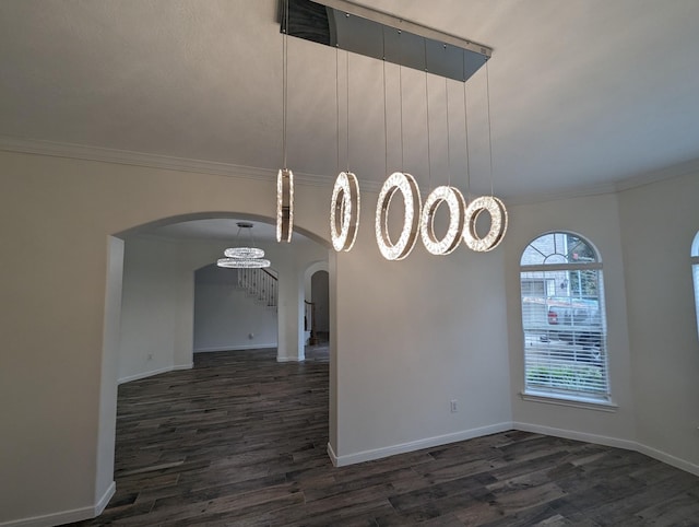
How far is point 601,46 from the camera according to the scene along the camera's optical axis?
4.68ft

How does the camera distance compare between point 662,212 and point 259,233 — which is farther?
point 259,233

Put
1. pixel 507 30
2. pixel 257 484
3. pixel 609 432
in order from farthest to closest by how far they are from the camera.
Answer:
pixel 609 432
pixel 257 484
pixel 507 30

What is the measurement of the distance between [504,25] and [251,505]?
11.9 ft

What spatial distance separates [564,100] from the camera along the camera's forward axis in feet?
6.05

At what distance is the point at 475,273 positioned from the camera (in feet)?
12.1

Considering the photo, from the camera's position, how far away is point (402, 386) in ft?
10.6

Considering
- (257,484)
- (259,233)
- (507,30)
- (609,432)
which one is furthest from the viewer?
(259,233)

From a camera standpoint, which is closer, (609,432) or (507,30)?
(507,30)

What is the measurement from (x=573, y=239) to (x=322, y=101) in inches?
141

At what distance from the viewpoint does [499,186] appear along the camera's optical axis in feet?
11.3

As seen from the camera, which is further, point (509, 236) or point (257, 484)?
point (509, 236)

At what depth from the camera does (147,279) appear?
6430 millimetres

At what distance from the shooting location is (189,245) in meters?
7.14

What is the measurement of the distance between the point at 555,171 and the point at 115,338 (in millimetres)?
4525

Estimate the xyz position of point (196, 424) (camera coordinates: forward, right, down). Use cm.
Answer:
(403, -213, 223)

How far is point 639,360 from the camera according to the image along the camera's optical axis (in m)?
3.19

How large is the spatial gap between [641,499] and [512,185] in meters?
3.13

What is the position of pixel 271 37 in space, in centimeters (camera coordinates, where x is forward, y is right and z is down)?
(136, -37, -106)

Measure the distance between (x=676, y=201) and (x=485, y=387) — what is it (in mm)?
2782

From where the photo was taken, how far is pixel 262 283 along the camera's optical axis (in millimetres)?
9680

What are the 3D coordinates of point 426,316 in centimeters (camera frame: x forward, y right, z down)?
(339, 90, 62)

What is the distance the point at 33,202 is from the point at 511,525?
14.6 feet
